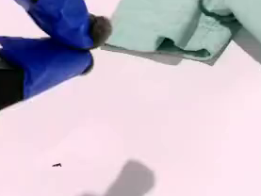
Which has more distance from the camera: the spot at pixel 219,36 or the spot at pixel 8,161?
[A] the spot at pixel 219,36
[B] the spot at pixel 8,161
[B]
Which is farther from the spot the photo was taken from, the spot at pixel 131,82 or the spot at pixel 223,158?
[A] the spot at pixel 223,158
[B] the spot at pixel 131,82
[B]
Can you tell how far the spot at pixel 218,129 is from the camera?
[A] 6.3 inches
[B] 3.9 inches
[A]
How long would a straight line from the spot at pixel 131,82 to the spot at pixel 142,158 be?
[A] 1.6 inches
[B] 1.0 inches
[A]
